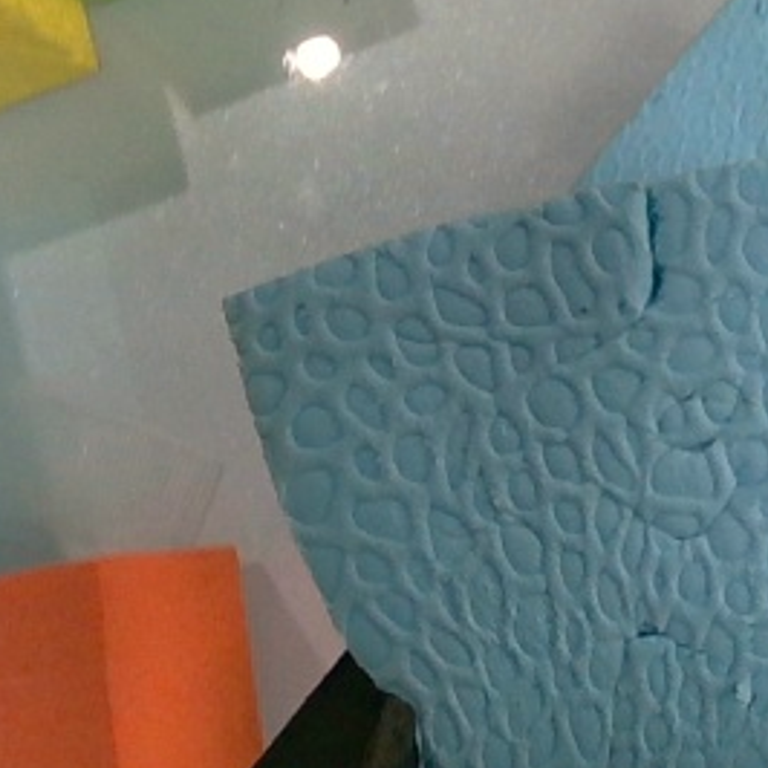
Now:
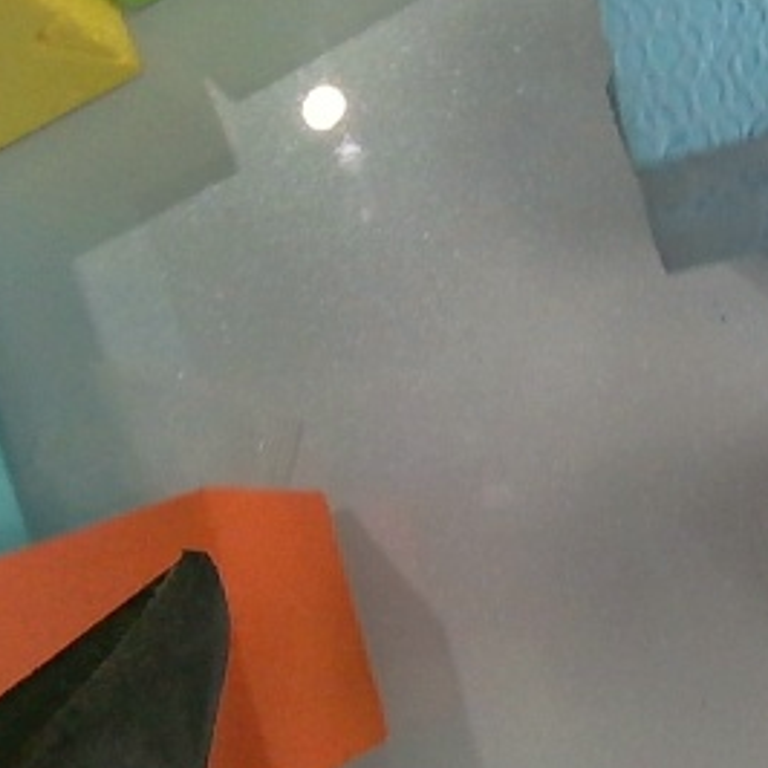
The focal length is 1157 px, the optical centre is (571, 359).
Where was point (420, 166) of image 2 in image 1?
[379, 211]
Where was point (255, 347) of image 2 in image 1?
[183, 380]
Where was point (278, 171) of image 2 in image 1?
[230, 196]
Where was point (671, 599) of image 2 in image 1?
hidden
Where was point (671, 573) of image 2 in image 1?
hidden
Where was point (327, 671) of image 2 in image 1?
[211, 747]
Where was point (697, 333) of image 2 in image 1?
hidden
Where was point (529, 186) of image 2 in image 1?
hidden
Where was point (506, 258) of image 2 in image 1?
hidden
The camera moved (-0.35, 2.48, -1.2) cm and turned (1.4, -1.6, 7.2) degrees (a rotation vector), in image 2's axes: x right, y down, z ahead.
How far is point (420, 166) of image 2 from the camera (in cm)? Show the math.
Match in image 1: (379, 211)
Lens distortion: small
Without the rotation = (379, 211) rotated by (-1.4, 1.6, -7.2) degrees = (397, 263)
Shift in y = 263 − 166 = 97 px
Pixels from centre = 263 − 359 = -96 px
Depth = (focal length × move down − pixels from centre × move ahead) ÷ shift = (1157 × 2.48 − (-96) × (-1.2)) ÷ 97 = (2869.36 − 115.2) ÷ 97 = 2754.16 ÷ 97 = 28.4 cm
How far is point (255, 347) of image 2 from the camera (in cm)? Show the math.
Match in image 1: (183, 380)
Lens distortion: small
Without the rotation = (183, 380) rotated by (-1.4, 1.6, -7.2) degrees = (225, 454)
Shift in y = 454 − 347 = 107 px
Pixels from centre = 454 − 359 = 95 px
Depth = (focal length × move down − pixels from centre × move ahead) ÷ shift = (1157 × 2.48 − 95 × (-1.2)) ÷ 107 = (2869.36 − (-114)) ÷ 107 = 2983.36 ÷ 107 = 27.9 cm
